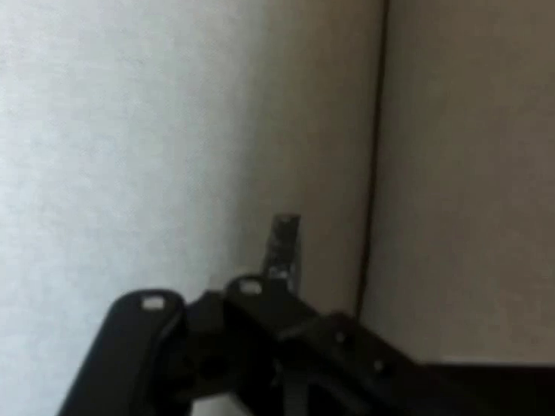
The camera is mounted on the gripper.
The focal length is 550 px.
<question>From where this photo was taken, how far away is pixel column 358, row 59?
1: 64 cm
2: 44 cm</question>
<answer>2</answer>
<question>Depth of pixel column 410, row 189 from the viewer?
1: 85 cm
2: 22 cm
3: 43 cm
4: 169 cm</question>
<answer>3</answer>
<question>i need the depth for pixel column 257, row 110
1: 14 cm
2: 24 cm
3: 41 cm</question>
<answer>3</answer>
<question>Judging from the image, how far is pixel column 410, row 386 from pixel column 257, row 110?
1: 18 cm
2: 66 cm
3: 34 cm</question>
<answer>3</answer>
